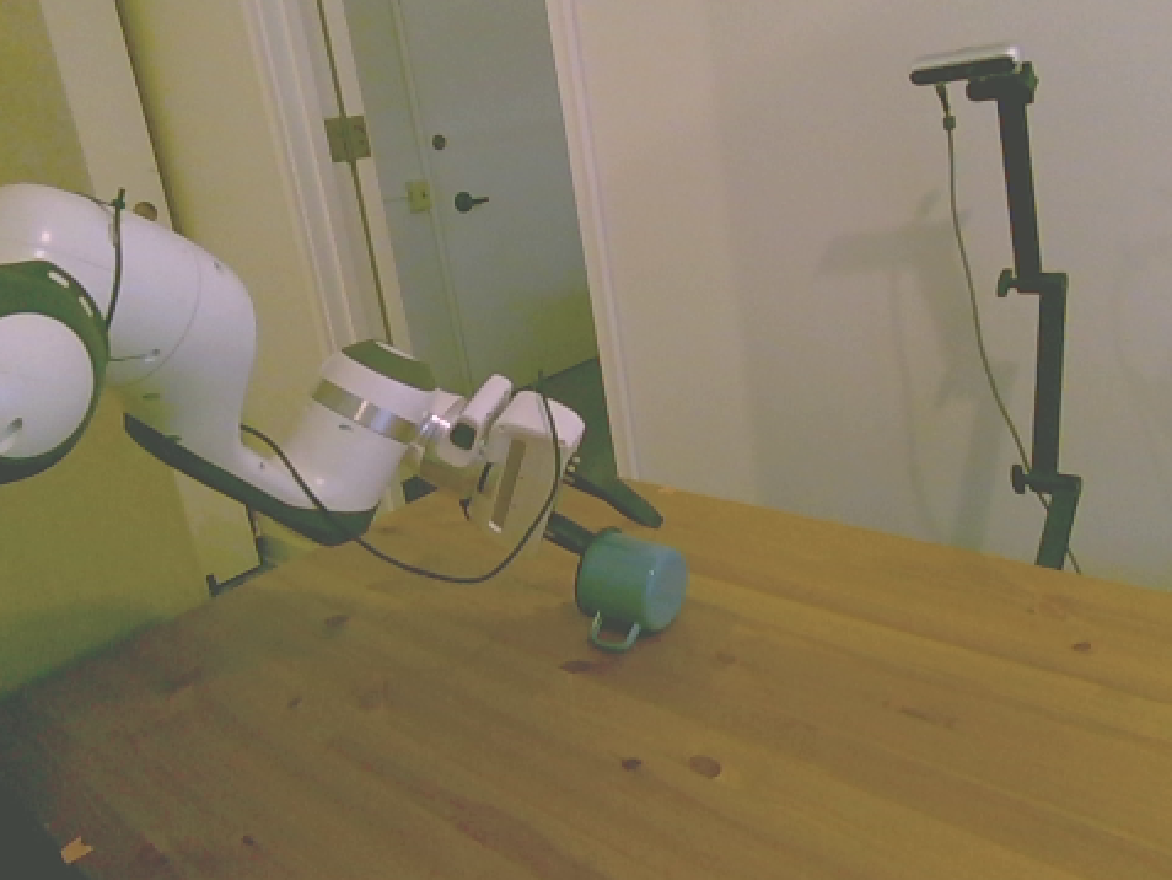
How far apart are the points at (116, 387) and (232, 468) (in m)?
0.12
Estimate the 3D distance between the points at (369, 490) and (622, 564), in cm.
25.5
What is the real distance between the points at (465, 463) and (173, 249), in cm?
33.9
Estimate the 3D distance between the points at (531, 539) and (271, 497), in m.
0.28
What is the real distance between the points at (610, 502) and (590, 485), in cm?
2.5
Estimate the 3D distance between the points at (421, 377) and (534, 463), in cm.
13.0
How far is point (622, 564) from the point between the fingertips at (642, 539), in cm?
3.6
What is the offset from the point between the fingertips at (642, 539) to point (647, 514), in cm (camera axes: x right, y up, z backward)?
0.5, 2.9, 3.0
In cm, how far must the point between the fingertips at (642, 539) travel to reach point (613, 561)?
4.2
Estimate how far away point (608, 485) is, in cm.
89.1
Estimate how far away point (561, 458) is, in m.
0.87
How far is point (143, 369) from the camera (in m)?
0.61
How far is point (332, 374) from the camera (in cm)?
82.4
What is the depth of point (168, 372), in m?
0.62
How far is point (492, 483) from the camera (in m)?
0.92
